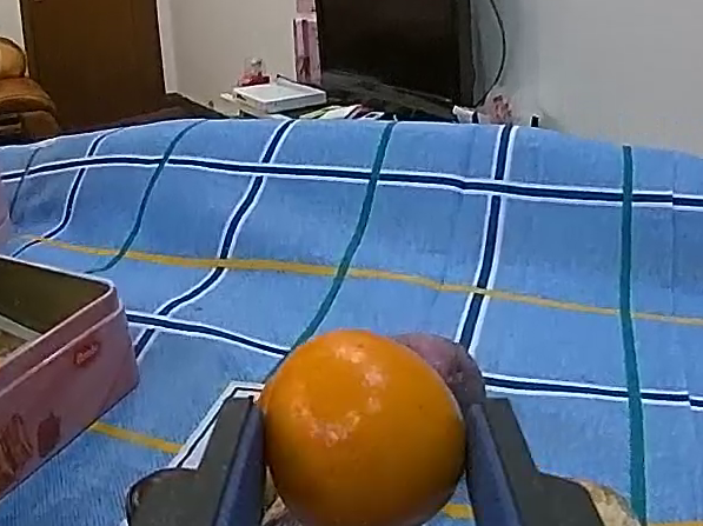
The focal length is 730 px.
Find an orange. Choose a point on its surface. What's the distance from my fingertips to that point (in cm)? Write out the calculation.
Where the fingertips would meet: at (367, 432), depth ~ 12.9 cm
Orange: at (362, 418), depth ~ 11.3 cm
Forward = object depth - fingertip depth = 11.3 - 12.9 = -1.6 cm
Right of the fingertips ~ -0.1 cm
Down from the fingertips ~ -0.7 cm
Straight-line distance = sqrt(forward**2 + right**2 + down**2) = sqrt((-1.6)**2 + (-0.1)**2 + (-0.7)**2) = 1.7 cm
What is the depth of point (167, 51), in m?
4.390
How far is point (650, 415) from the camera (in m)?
0.268
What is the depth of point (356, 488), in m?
0.109
